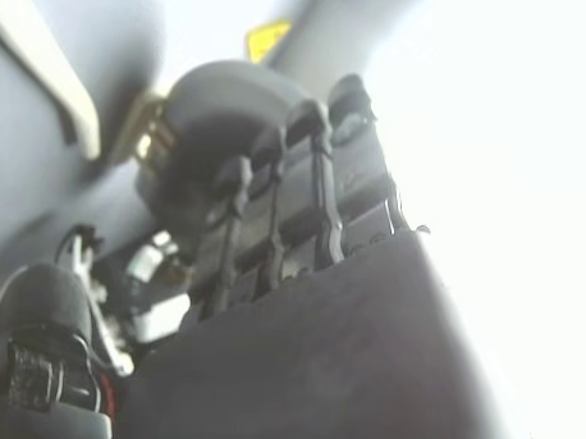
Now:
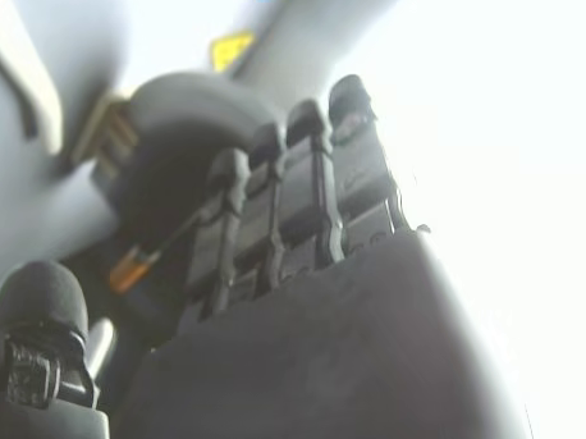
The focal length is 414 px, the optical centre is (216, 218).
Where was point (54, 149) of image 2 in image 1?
[93, 154]
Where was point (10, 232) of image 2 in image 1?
[56, 233]
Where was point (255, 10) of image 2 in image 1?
out of view
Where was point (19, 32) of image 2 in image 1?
[53, 43]
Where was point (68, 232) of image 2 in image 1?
[111, 229]
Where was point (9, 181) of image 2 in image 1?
[52, 185]
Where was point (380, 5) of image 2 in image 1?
out of view
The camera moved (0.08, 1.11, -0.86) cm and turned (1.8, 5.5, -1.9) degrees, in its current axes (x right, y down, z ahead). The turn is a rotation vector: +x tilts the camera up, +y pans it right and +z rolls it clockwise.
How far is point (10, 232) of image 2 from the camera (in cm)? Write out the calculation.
Same point in image 1: (56, 233)
Lens distortion: small
With the camera's turn undone = (56, 233) rotated by (-1.8, -5.5, 1.9) degrees = (7, 241)
Shift in y = 241 − 232 = 9 px, too small to triangulate
Depth by eye ≈ 56.1 cm
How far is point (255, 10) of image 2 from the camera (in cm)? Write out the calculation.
Same point in image 1: out of view, so can't triangulate
Depth by eye ≈ 40.5 cm
